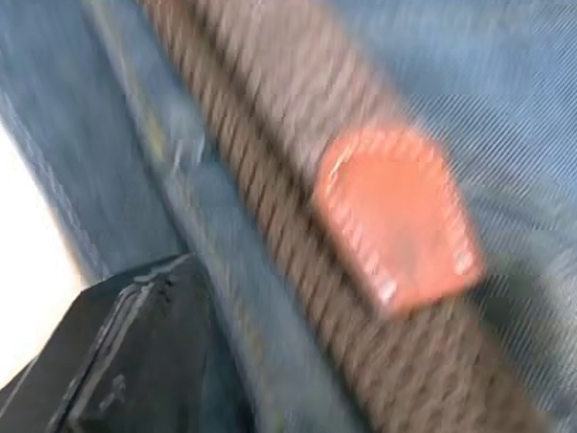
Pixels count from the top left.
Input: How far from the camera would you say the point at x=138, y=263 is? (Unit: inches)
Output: Roughly 4.4 inches from the viewpoint.
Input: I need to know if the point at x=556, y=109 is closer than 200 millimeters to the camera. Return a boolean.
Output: True
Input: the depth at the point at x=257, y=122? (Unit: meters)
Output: Depth: 0.104 meters.
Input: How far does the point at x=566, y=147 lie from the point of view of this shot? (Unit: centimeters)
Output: About 12.0 centimeters.
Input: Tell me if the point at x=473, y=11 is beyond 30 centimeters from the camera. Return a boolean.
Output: False
